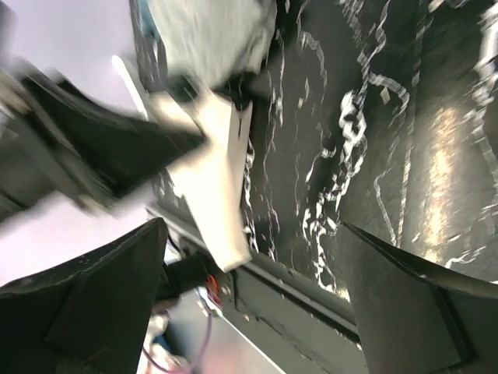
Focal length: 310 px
Could you estimate how far the cloth at (215, 40) is from the fingertips of the gripper, in centimeters? No need to be exact. Leave out the unit.
27
